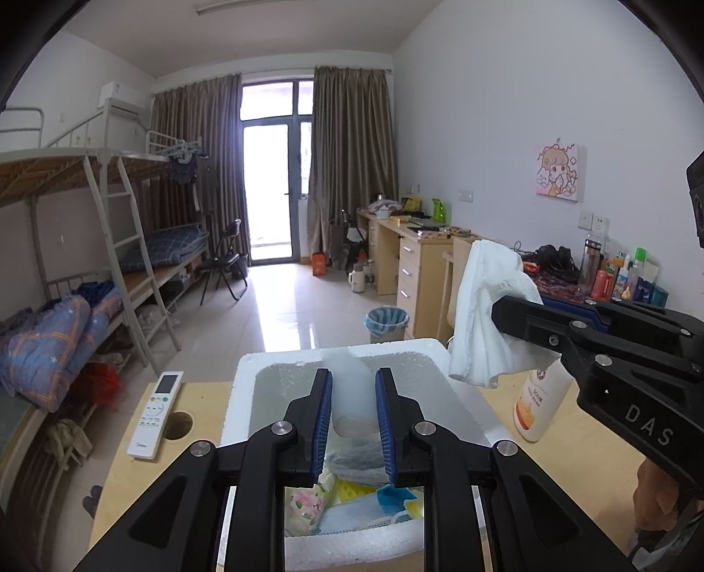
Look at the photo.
Looking at this photo, is the point at column 318, row 257 farther from the camera than the point at column 471, row 112?
Options: No | Yes
Yes

So which is further, the point at column 252, row 183 or the point at column 170, row 405?
Options: the point at column 252, row 183 | the point at column 170, row 405
the point at column 252, row 183

Please determine how far apart the point at column 393, row 298 and the point at column 170, row 405 are.
Options: 108 cm | 339 cm | 232 cm | 158 cm
232 cm

I need the actual distance from the point at column 183, row 223 to the point at column 318, row 257, not the on-screen one.
Options: 27 cm | 100 cm | 192 cm | 52 cm
192 cm

How much distance separates the camera from the point at column 393, row 298?
Options: 117 cm | 54 cm | 25 cm | 254 cm
254 cm

Please tell me the depth of the point at column 393, row 92 as seen from the camera.
Options: 279 cm | 151 cm
279 cm

How far is it from the point at column 393, row 92 over to the point at column 252, row 183?
Options: 228 cm | 97 cm | 149 cm
228 cm

Could you estimate how far the point at column 183, row 223 is from the camera?
Options: 293 cm | 31 cm | 66 cm | 139 cm
293 cm

